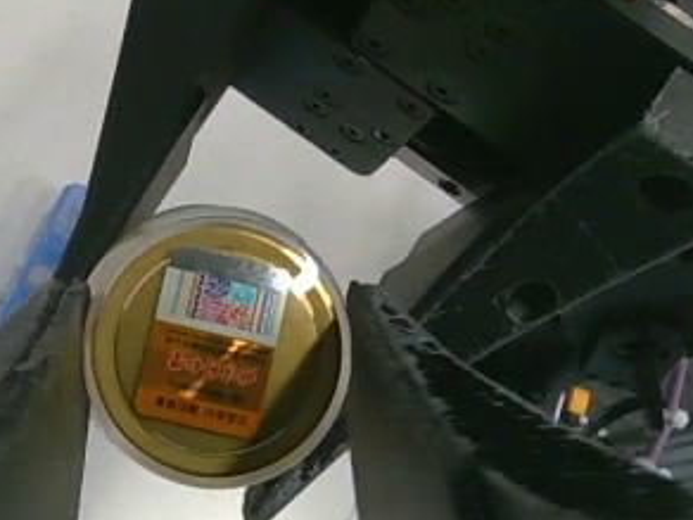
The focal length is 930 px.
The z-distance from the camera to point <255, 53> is 0.187 m.
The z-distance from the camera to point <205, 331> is 0.135 m.
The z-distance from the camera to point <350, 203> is 0.494 m.
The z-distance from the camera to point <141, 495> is 0.388 m.
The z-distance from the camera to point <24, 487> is 0.095 m.
